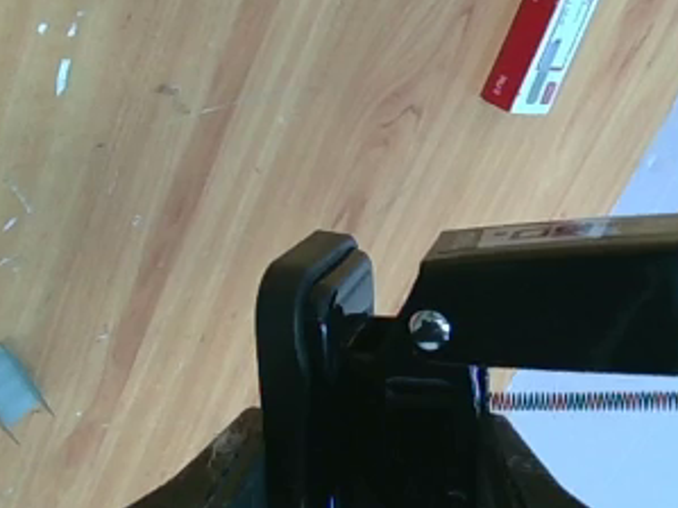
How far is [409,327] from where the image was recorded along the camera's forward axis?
0.424 ft

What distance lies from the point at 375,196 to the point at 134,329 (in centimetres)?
11.5

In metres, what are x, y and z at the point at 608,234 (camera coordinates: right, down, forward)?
(0.039, -0.003, 0.125)

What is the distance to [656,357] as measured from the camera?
12.2 cm

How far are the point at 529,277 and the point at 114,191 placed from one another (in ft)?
0.48

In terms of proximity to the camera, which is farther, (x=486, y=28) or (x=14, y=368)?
(x=486, y=28)

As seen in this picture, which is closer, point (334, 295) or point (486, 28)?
point (334, 295)

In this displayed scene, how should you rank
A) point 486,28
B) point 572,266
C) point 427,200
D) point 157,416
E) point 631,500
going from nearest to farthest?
1. point 572,266
2. point 157,416
3. point 486,28
4. point 427,200
5. point 631,500

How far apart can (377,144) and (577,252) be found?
0.697 feet

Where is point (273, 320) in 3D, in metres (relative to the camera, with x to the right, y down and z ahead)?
(-0.009, 0.010, 0.127)

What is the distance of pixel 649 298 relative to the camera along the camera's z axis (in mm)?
121

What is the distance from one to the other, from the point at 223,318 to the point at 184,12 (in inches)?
4.73

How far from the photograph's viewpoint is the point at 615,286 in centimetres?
12.1

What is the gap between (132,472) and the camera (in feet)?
1.06

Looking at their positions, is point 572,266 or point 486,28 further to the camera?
point 486,28

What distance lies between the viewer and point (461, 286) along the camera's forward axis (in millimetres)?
126

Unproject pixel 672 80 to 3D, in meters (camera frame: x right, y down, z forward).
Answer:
(0.218, -0.113, 0.569)

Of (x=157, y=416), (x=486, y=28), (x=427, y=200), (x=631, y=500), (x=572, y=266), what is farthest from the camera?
(x=631, y=500)

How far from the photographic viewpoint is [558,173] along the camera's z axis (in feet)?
1.64

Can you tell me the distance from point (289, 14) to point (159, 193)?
0.204ft

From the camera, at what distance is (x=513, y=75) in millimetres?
364

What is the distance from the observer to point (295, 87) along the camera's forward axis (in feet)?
0.90
